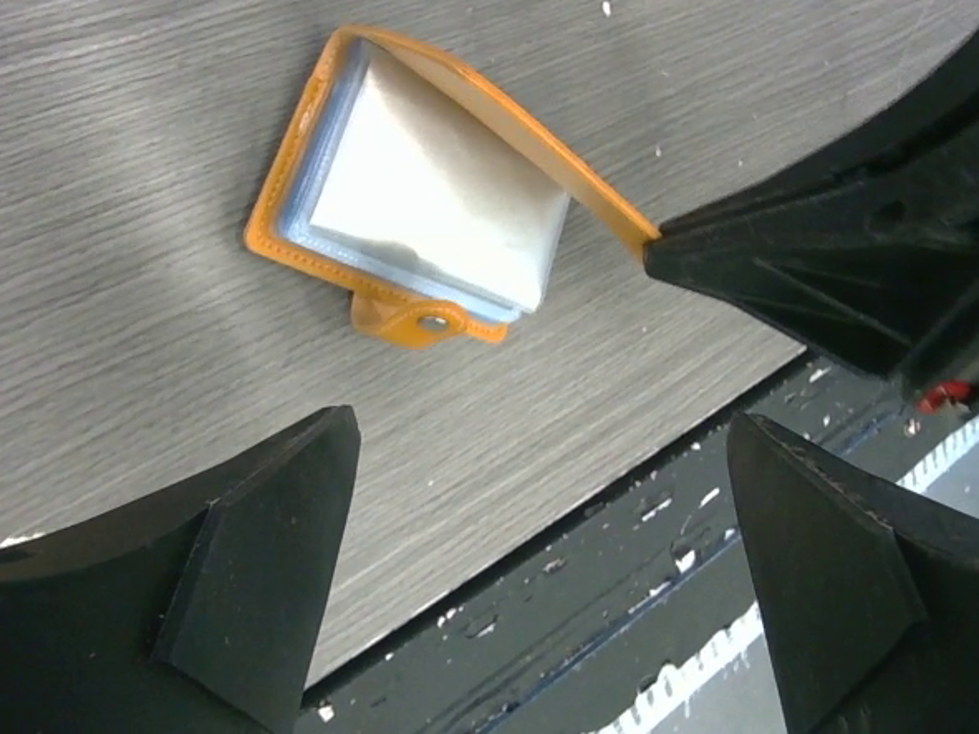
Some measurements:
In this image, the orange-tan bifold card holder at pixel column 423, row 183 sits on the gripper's left.
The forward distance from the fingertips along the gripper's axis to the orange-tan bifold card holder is 0.104 meters.
